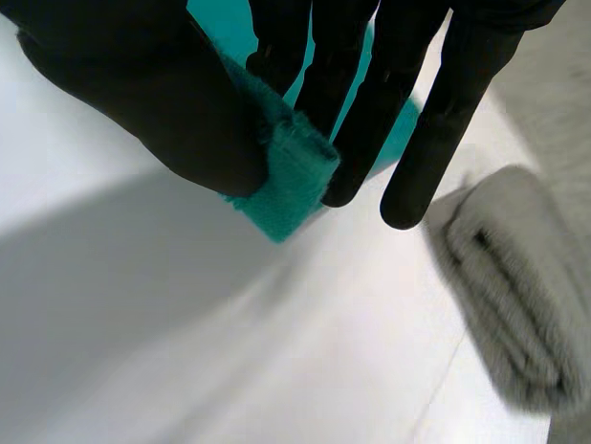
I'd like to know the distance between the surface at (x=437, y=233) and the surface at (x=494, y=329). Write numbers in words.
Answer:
eighty-eight millimetres
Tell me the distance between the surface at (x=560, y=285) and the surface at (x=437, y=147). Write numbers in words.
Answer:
two hundred sixty-six millimetres
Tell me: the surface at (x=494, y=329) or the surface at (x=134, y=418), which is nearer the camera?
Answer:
the surface at (x=134, y=418)
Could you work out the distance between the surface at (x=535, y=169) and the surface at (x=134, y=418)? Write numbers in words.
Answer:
six hundred fifty-nine millimetres
